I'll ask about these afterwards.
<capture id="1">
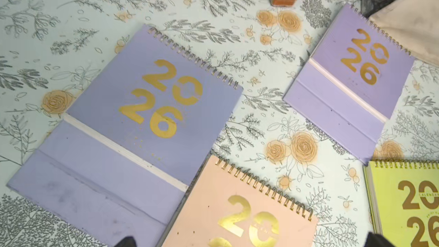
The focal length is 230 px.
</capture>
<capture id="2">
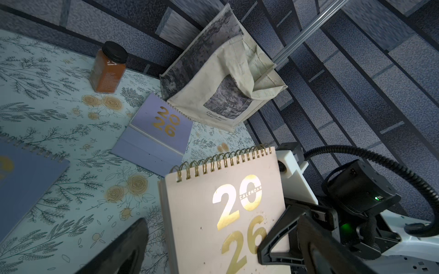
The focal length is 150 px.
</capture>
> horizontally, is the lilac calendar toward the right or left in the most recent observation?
left
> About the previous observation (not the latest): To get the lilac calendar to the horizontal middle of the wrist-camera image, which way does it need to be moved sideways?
left
